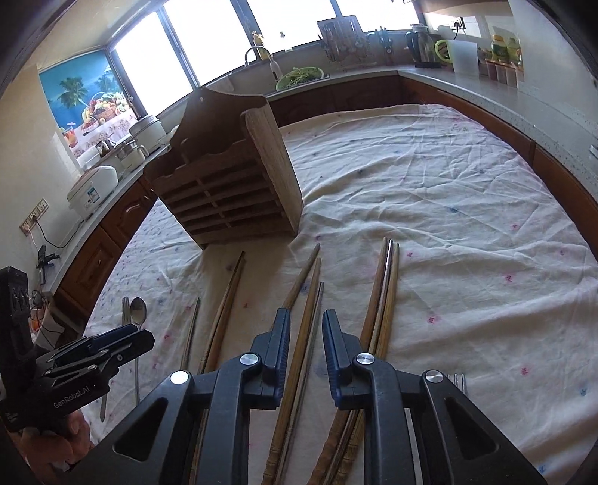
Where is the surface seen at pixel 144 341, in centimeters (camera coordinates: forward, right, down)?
(15.8, -14.2, 7.6)

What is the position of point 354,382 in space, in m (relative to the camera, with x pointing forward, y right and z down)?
(0.073, 0.018, 0.046)

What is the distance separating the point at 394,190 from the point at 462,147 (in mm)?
169

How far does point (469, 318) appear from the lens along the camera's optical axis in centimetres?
13.0

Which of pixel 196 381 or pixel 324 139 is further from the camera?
pixel 324 139

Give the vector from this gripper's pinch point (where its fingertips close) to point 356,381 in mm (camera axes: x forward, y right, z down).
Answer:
(-55, 18, 9)

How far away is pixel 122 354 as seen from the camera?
0.433 ft

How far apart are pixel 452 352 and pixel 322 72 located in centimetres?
145.0

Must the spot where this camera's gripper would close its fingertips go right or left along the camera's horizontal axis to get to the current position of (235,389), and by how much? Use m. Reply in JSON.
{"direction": "left", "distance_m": 0.023}

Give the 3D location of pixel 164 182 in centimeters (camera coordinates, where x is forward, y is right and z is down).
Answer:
(21.0, -15.3, -8.0)

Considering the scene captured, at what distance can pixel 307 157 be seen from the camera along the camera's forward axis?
1.216 ft

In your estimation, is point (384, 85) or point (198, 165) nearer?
point (198, 165)

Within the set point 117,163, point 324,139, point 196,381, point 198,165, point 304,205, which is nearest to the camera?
point 196,381

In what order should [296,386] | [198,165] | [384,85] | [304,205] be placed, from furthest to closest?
[384,85] > [304,205] > [198,165] > [296,386]

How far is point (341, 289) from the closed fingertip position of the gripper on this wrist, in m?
0.06

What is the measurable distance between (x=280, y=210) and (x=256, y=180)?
0.130 ft

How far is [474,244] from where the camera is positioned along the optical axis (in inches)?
6.49

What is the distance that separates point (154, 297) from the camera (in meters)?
0.26

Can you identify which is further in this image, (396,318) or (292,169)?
(292,169)

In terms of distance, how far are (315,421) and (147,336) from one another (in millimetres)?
157

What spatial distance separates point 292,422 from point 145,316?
229mm

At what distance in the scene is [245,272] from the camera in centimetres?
23.4

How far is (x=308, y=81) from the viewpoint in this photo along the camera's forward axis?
94.8 centimetres

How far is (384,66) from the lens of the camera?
3.070 ft

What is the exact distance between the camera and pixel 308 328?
0.17 meters

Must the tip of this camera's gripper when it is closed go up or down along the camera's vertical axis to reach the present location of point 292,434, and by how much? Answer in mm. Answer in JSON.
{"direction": "down", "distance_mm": 83}

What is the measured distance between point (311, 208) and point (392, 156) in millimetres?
152
